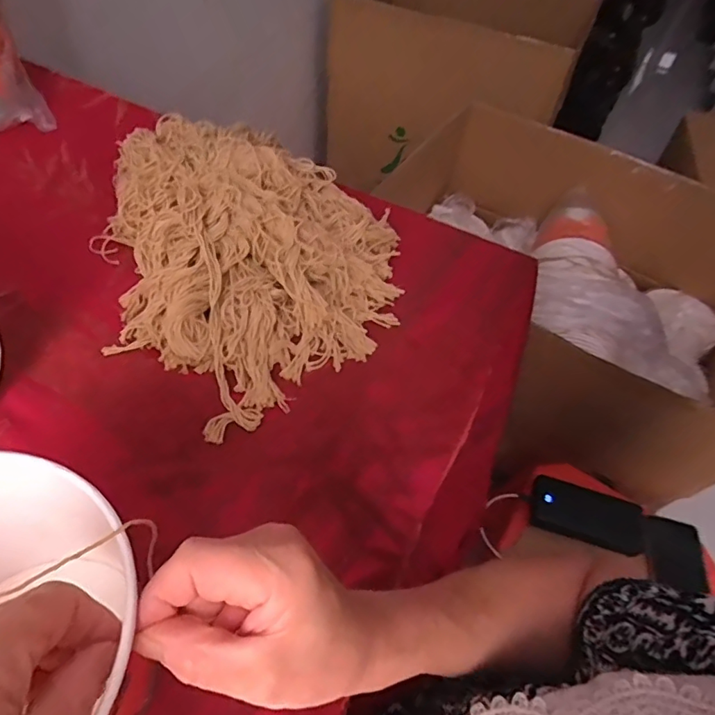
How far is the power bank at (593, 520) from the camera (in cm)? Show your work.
Edges: (528, 498), (643, 533)
Actual span ≈ 16.9 cm
Apparent span = √((643 − 528)² + (533 − 498)²) = 120 px
Focal length ≈ 500 px
Distance = focal length × actual span / apparent span = 500 × 16.9 / 120 = 70.4 cm
